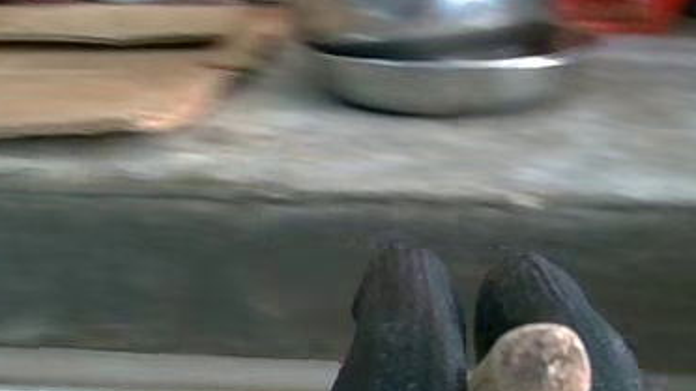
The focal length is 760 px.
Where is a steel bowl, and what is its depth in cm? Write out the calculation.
Pixel: (363, 2)
Opposite edges: (292, 4), (552, 4)
Size in pixels = 552 − 292 = 260 px
Actual size ≈ 13.4 cm
Distance = focal length × actual size / size in pixels = 760 × 13.4 / 260 = 39.2 cm
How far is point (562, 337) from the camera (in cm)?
6.6
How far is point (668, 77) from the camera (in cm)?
45.7
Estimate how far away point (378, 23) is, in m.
0.37
